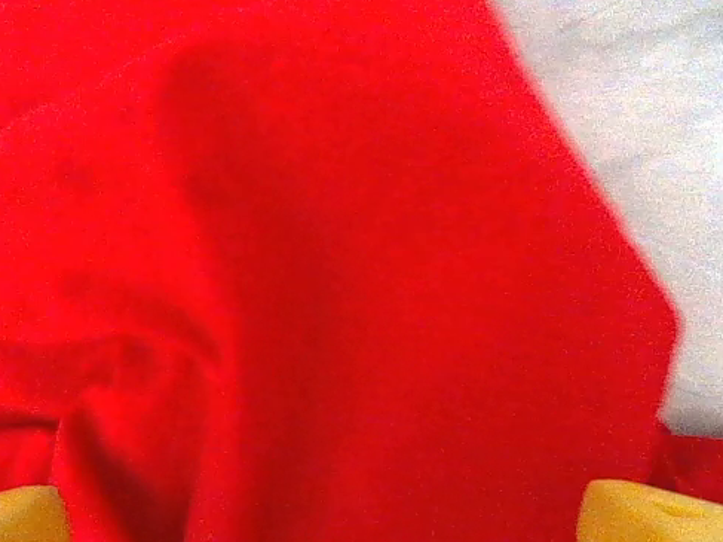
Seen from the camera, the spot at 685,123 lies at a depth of 6 inches.
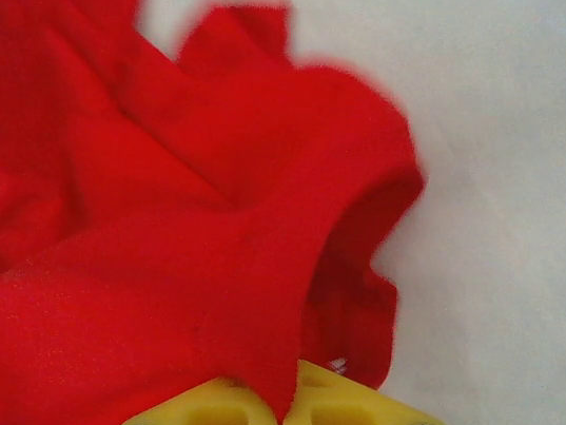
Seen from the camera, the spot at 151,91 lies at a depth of 12 inches.
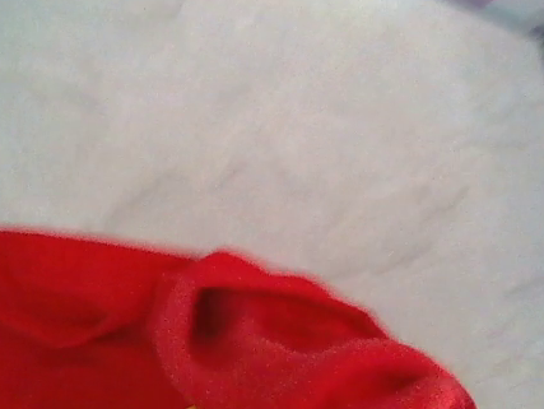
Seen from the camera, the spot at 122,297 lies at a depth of 11 inches.
